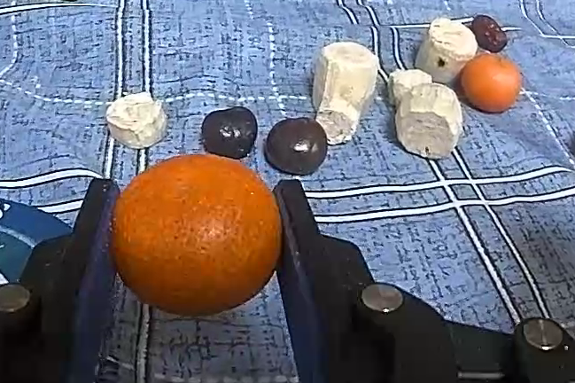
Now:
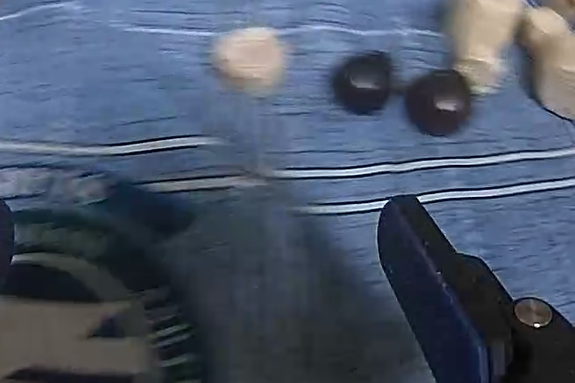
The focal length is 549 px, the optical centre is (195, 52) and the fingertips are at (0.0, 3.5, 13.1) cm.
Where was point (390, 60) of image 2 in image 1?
[255, 116]
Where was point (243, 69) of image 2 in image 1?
[125, 124]
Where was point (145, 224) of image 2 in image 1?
[32, 235]
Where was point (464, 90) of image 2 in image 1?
[321, 136]
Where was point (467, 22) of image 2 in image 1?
[326, 82]
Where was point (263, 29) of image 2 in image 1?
[148, 96]
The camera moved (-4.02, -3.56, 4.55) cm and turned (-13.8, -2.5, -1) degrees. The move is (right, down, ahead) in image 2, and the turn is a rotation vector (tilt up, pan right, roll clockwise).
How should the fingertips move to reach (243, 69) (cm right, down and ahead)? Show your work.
In image 1: (125, 124)
Lens distortion: small
Corrected for the turn = (125, 124) rotated by (13.8, 2.5, 1) degrees = (149, -10)
Shift in x = 149 - 243 = -94 px
Pixels from centre = 149 - 195 = -46 px
Depth = (focal length × move right - pixels from centre × move ahead) / shift = (549 × (-4.02) - (-46) × 4.55) / (-94) = (-2206.98 - (-209.3)) / (-94) = -1997.68 / (-94) = 21.3 cm
Right of the camera = (x - centre x) × depth / focal length = (243 - 195) × 21.3 / 549 = 1.9 cm
Down from the camera = (y - centre y) × depth / focal length = (69 - 52) × 21.3 / 549 = 0.7 cm
Offset = (right, down, depth) - fingertips = (1.9, 0.7, 21.3) - (0.0, 3.5, 13.1) = (1.9, -2.8, 8.2) cm
Would the fingertips close on that exact spot? no
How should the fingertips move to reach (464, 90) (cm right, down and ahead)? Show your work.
In image 1: (321, 136)
Lens distortion: too large to triangulate
Depth ≈ 19.4 cm
Right of the camera ≈ 10.4 cm
Down from the camera ≈ 1.5 cm
Offset = (right, down, depth) - fingertips = (10.4, 1.5, 19.4) - (0.0, 3.5, 13.1) = (10.4, -2.0, 6.3) cm
Would the fingertips close on that exact spot? no
